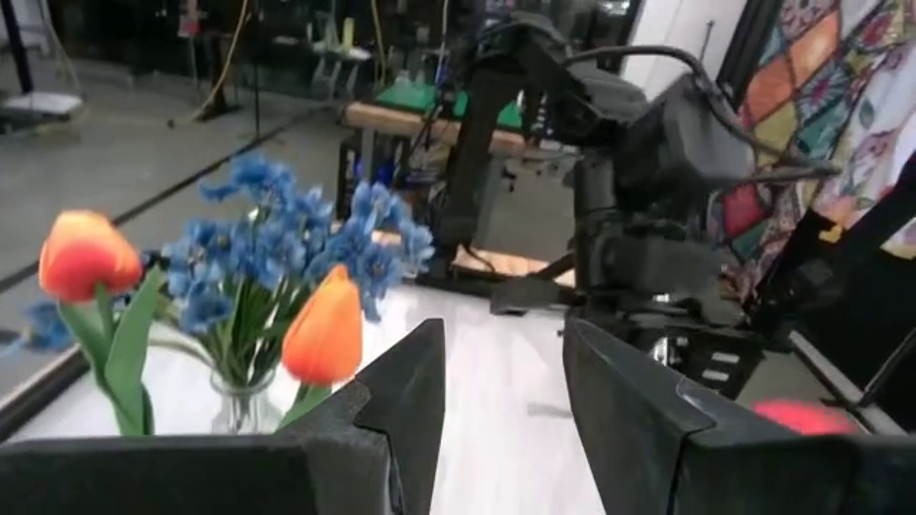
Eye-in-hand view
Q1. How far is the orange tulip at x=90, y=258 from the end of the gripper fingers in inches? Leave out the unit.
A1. 8

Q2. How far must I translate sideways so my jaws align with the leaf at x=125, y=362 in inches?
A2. 7 to the left

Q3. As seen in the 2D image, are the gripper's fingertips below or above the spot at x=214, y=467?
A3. above

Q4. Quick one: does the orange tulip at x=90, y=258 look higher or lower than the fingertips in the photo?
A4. higher

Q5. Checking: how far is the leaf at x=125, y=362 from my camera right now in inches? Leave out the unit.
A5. 9

